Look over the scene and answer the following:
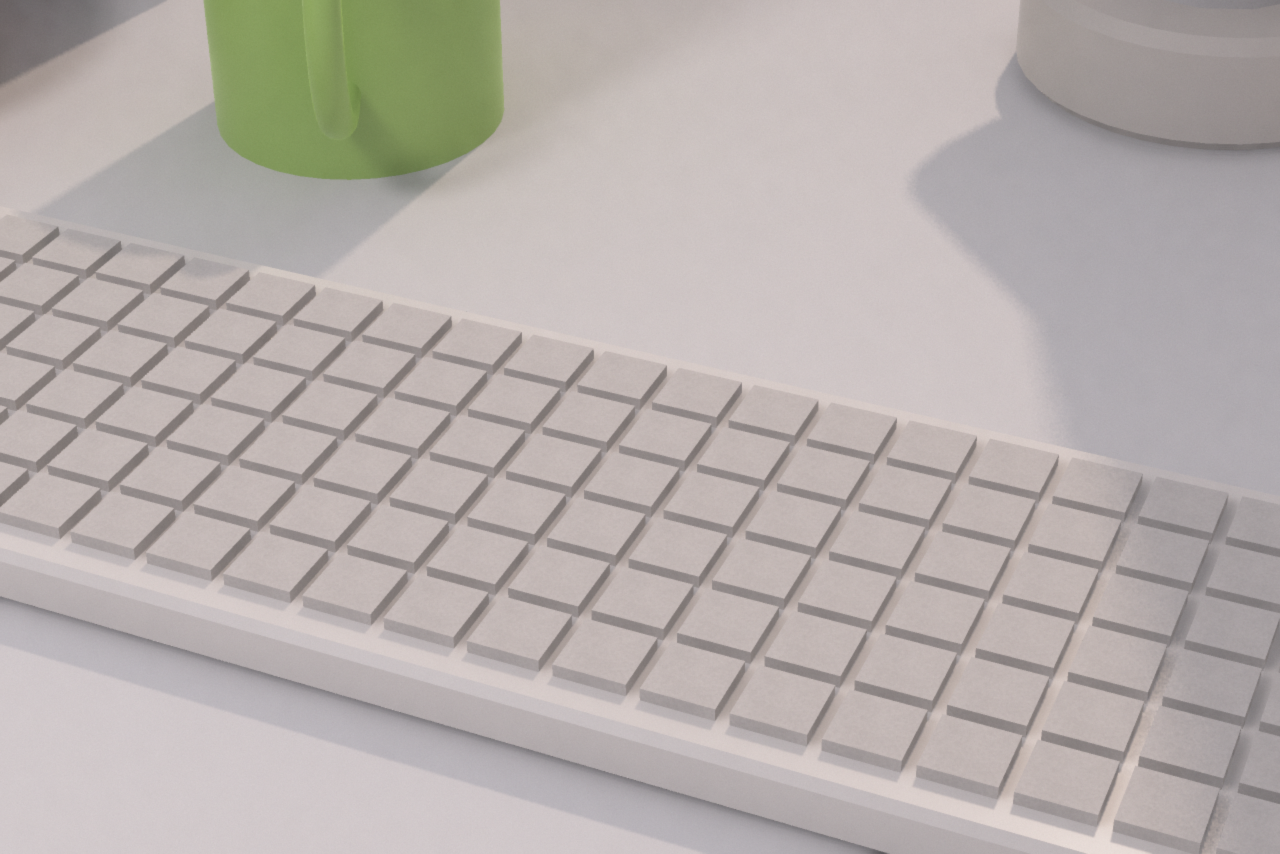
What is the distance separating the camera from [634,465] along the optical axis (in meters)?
0.55

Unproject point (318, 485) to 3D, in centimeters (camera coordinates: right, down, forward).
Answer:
(-7.1, 1.3, 54.9)

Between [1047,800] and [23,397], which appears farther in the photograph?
[23,397]

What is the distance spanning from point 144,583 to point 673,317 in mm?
172

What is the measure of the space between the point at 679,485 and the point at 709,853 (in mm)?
103

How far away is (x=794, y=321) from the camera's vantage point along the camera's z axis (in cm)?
63.4

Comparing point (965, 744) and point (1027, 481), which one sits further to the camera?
point (1027, 481)

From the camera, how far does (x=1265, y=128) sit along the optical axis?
703mm

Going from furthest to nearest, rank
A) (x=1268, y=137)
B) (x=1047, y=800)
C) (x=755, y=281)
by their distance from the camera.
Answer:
(x=1268, y=137), (x=755, y=281), (x=1047, y=800)

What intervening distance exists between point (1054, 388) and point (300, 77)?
226 mm

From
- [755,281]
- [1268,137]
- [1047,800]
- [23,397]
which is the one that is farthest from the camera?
[1268,137]

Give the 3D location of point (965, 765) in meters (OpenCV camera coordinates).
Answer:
(0.061, 0.064, 0.468)

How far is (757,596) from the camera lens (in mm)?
514

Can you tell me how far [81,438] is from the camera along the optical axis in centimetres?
56.1

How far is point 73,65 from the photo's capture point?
760 millimetres

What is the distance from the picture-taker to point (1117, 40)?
70.0cm

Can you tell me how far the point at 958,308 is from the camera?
0.64m

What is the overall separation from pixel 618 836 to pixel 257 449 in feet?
0.45

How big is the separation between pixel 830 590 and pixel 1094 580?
55 mm

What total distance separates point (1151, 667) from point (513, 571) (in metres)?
0.13

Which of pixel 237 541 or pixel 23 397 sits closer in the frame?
pixel 237 541

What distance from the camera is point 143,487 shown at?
54.5 centimetres

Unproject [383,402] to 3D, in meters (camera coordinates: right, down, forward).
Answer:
(-0.060, -0.006, 0.578)
